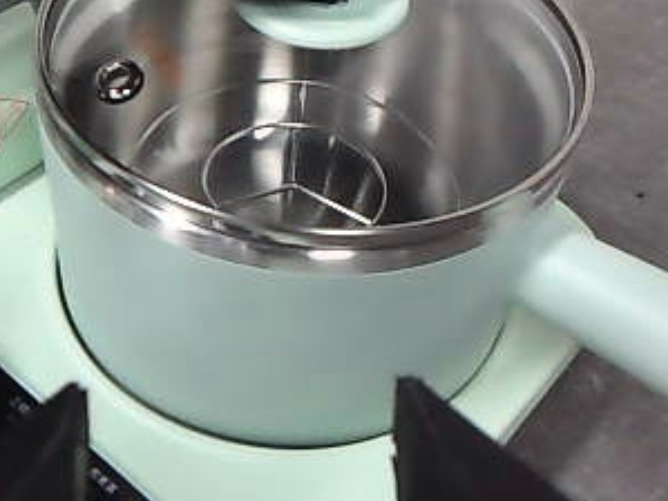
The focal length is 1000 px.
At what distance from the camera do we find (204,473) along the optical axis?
0.289 m

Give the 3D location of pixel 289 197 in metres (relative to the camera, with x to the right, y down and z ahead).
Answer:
(-0.014, -0.016, 0.313)

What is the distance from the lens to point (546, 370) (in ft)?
1.086

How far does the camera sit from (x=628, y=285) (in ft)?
0.895

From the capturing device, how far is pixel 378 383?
0.926 ft

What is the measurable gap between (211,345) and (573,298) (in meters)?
0.096

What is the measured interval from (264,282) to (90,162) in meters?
0.055

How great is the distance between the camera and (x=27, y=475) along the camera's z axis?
9.6cm

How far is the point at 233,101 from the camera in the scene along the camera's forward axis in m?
0.321

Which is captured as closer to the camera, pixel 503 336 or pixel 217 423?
pixel 217 423

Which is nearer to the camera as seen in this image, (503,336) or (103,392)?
(103,392)

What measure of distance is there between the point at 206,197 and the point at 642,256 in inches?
8.39

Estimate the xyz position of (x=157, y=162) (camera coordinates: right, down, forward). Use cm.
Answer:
(-5.7, -2.8, 32.1)

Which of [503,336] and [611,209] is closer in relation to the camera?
[503,336]

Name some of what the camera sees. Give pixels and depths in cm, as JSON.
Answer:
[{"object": "small steamer", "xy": [266, 289], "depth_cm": 24.5}]

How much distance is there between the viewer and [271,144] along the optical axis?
0.322 metres

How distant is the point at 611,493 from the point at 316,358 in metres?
0.152

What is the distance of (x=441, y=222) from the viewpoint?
24.3 cm
